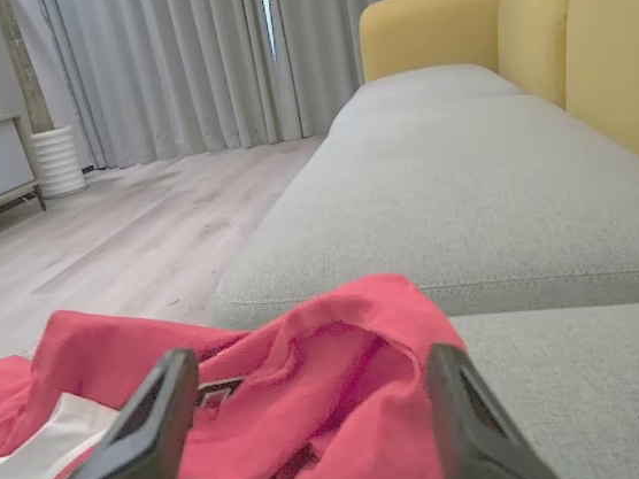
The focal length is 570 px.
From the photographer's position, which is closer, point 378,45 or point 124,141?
point 378,45

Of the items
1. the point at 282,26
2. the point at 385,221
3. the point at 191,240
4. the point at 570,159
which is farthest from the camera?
the point at 282,26

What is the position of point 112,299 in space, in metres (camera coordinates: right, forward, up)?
(-0.584, 1.572, -0.168)

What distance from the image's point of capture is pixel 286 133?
369.4 cm

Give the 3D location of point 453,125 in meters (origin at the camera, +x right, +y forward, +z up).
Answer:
(0.253, 1.120, 0.212)

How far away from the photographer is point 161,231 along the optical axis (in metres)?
2.152

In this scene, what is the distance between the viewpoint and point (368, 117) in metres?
1.478

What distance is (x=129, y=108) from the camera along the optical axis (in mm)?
3773

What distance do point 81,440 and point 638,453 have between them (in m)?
0.251

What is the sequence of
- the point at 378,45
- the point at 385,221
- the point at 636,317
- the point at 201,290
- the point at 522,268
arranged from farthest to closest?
the point at 378,45, the point at 201,290, the point at 385,221, the point at 522,268, the point at 636,317

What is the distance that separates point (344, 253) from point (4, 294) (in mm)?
1574

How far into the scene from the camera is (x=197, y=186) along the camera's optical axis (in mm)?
2825

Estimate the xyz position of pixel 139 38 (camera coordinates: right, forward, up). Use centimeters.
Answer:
(-110.6, 363.6, 122.1)

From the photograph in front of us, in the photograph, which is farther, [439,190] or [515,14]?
[515,14]

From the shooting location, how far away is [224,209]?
233.6 cm

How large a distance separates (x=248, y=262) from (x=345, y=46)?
3.072 meters

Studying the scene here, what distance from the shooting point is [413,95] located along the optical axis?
170.0cm

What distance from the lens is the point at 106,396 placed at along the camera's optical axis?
0.884 ft

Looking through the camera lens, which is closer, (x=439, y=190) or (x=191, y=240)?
(x=439, y=190)

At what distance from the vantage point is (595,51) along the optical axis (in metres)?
1.169

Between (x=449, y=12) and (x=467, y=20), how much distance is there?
3.15 inches

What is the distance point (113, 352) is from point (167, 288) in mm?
1363

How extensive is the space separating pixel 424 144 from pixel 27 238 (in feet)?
6.781
